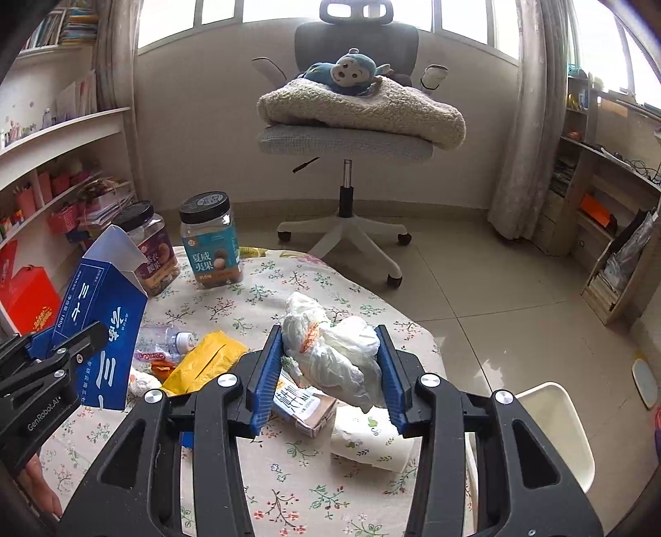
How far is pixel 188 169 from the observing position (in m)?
1.110

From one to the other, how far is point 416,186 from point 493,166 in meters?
0.526

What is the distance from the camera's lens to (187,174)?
3.692ft

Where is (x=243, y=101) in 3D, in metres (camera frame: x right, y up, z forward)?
(-0.414, 0.796, 0.958)

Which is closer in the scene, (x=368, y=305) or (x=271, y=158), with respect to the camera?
(x=368, y=305)

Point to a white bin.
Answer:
(554,430)

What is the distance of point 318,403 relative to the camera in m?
0.251

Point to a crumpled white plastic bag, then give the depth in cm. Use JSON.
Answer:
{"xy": [335, 347], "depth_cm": 10.2}

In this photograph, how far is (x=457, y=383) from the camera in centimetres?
56.1

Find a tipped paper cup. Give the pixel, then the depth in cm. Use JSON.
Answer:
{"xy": [372, 442], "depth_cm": 19.9}

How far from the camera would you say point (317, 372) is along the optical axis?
0.097 meters

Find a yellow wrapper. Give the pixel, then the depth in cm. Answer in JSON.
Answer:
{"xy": [207, 364], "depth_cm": 27.1}

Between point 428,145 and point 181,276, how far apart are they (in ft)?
2.171

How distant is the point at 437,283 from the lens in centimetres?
89.1

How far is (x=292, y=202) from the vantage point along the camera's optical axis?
4.230ft

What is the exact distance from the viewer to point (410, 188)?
4.219 feet

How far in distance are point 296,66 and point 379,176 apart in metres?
0.705

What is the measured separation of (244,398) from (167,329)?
31.2 centimetres

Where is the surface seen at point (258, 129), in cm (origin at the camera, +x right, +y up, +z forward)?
(-34.8, 67.7, 105.4)

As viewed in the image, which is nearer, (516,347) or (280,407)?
(280,407)

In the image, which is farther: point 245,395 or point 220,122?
point 220,122

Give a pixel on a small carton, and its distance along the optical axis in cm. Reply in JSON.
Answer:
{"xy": [306, 407], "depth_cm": 24.8}

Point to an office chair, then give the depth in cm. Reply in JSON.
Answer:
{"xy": [350, 142], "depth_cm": 55.8}
